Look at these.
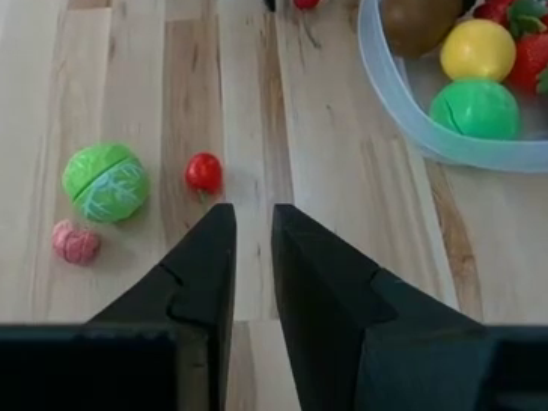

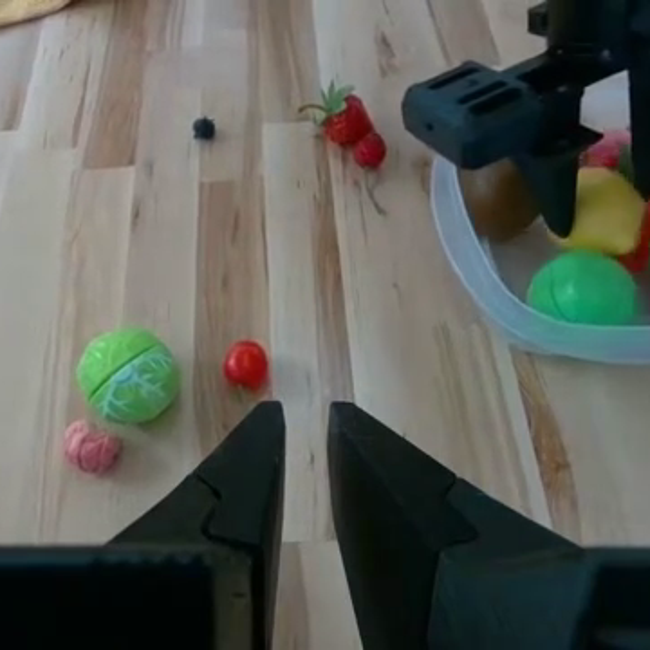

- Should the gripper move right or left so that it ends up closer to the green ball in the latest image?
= left
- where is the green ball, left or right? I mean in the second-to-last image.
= left
